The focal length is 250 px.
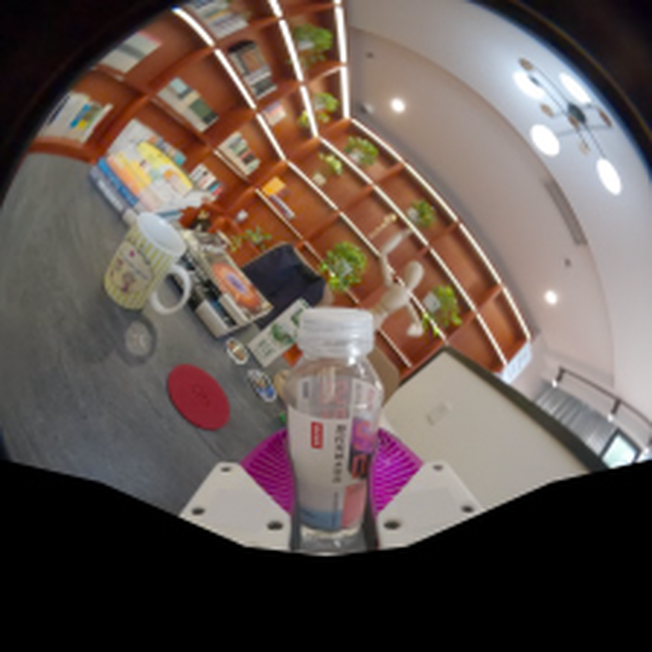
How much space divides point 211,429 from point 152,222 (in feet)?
0.840

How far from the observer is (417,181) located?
2205mm

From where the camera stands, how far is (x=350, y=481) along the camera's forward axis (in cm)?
10.0

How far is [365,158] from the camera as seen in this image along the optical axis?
6.911 feet

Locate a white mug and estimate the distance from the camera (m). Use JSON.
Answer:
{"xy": [158, 277], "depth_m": 0.240}

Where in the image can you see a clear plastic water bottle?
(333, 426)

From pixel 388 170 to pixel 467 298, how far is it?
154.5cm

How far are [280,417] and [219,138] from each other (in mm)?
1861

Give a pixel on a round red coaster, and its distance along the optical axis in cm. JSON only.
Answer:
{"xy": [199, 394], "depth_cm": 26.2}

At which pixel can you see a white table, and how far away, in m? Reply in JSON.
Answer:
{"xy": [438, 414], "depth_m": 0.906}

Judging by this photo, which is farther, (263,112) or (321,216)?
(321,216)

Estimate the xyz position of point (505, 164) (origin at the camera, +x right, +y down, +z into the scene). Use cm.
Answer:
(130.9, -118.2, 120.8)

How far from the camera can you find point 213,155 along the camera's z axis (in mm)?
1629

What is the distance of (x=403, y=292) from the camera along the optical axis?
0.406 m

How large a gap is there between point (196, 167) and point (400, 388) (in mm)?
1998

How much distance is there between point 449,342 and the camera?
2.366 meters

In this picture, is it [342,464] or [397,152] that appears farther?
[397,152]

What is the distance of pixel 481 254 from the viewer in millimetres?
2166

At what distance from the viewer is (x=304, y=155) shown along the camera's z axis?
7.452 feet

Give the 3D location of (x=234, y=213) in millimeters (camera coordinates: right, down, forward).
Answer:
(-979, -1161, 2365)

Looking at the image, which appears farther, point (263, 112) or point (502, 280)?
point (502, 280)
